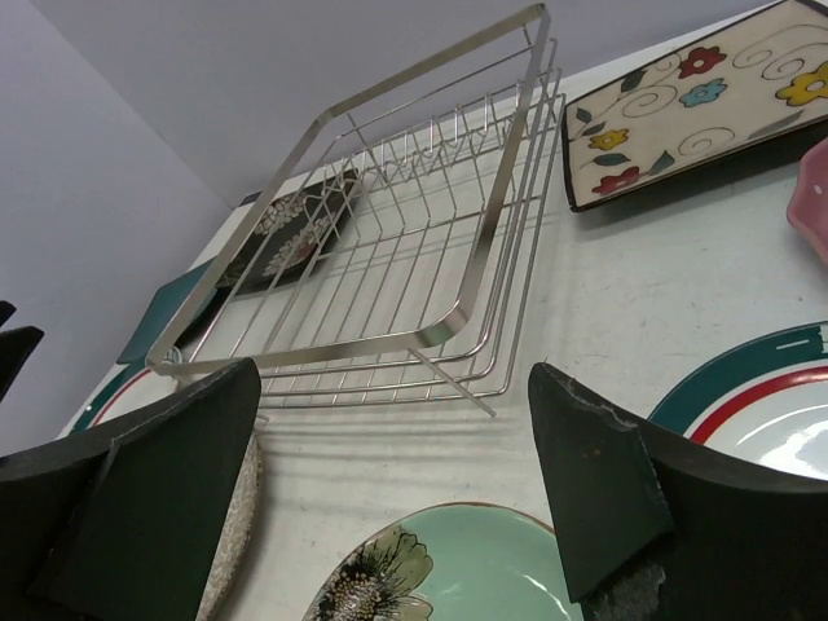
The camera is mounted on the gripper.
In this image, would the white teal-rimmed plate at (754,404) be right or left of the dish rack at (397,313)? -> right
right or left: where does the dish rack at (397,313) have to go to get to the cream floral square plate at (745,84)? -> right
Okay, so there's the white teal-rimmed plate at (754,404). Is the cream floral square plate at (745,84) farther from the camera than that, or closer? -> farther
